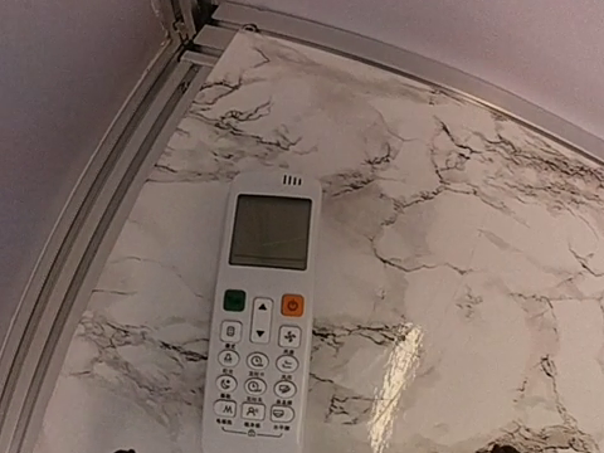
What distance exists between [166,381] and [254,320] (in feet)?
0.20

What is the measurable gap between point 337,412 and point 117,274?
135 millimetres

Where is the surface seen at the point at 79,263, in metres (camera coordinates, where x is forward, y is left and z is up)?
(0.216, 0.125, -0.019)

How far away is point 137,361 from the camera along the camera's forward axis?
19.8cm

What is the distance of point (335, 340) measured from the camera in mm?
205

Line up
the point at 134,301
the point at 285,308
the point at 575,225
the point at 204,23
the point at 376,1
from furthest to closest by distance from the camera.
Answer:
the point at 204,23 > the point at 376,1 > the point at 575,225 > the point at 134,301 > the point at 285,308

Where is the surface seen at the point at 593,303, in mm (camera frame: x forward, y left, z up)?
(214, -178, -44)

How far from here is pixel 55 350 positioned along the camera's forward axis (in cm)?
19.8

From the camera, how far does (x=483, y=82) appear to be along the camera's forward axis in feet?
0.90

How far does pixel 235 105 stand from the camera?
0.25 meters

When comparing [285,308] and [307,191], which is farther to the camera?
[307,191]

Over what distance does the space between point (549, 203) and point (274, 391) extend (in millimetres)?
199

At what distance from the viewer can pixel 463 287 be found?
21.6 centimetres

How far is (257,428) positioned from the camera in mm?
170

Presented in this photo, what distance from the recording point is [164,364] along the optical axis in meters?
0.20

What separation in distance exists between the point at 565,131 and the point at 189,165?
259 mm

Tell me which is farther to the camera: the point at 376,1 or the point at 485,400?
the point at 376,1

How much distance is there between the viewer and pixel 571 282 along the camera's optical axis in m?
0.22

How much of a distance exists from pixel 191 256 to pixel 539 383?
7.97 inches

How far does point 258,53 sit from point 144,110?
8.4 cm

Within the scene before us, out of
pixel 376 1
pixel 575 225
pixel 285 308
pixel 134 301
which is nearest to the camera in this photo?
pixel 285 308

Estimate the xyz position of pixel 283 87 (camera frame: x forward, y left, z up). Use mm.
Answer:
(258, 12, 87)

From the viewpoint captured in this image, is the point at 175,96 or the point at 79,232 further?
the point at 175,96
